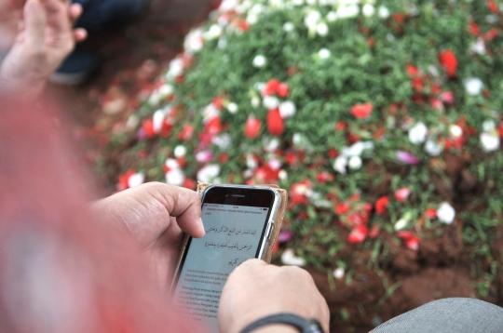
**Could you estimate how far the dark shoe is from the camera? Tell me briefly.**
It's 1.656 meters away.

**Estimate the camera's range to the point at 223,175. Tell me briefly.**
1.090 meters from the camera.

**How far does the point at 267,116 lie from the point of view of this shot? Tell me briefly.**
Roughly 1.077 meters from the viewpoint.

